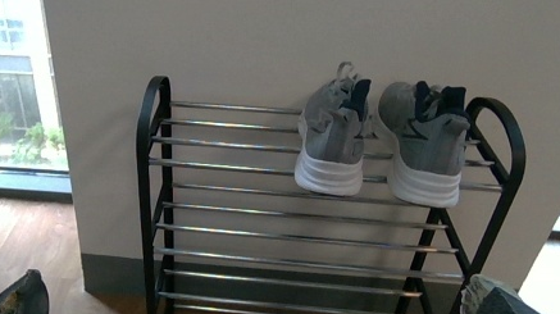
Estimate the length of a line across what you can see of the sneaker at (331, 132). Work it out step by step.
Physical size ≈ 14.9 cm
Edges: (327, 193), (336, 78)
Size in pixels = √((336 − 327)² + (193 − 78)²) = 115 px
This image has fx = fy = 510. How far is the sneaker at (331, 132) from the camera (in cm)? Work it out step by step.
Depth = focal length × physical size ÷ size in pixels = 510 × 14.9 ÷ 115 = 66.1 cm
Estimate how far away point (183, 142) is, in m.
0.85
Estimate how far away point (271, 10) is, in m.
0.73
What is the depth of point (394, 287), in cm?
103.7
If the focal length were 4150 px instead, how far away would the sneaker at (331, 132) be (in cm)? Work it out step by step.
Depth = focal length × physical size ÷ size in pixels = 4150 × 14.9 ÷ 115 = 537.7 cm
